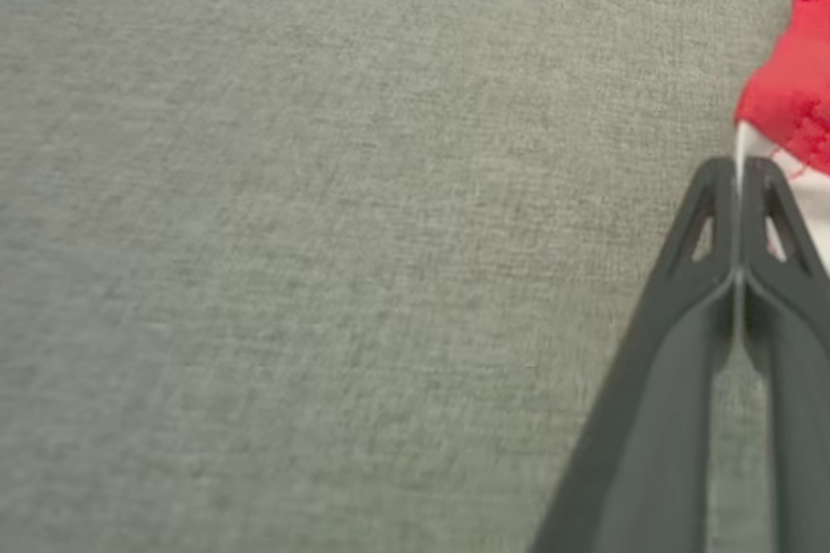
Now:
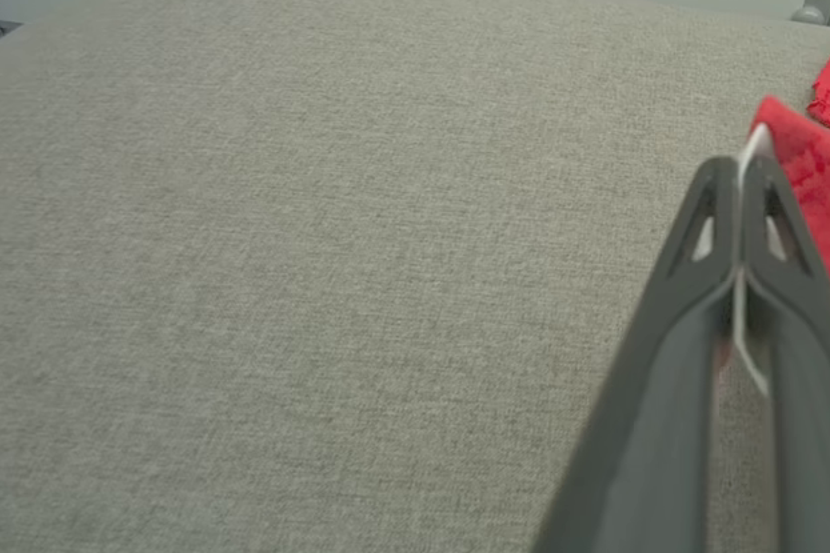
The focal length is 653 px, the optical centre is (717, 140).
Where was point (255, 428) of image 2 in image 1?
out of view
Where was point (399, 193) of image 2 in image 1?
[165, 238]
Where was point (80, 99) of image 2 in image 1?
out of view
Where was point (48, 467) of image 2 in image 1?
out of view
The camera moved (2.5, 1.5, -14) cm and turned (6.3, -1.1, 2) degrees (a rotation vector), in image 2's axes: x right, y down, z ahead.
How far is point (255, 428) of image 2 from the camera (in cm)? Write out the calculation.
In image 1: out of view, so can't triangulate
Depth ≈ 18.8 cm
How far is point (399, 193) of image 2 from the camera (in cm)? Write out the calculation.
In image 1: (165, 238)
Lens distortion: too large to triangulate
Depth ≈ 26.1 cm
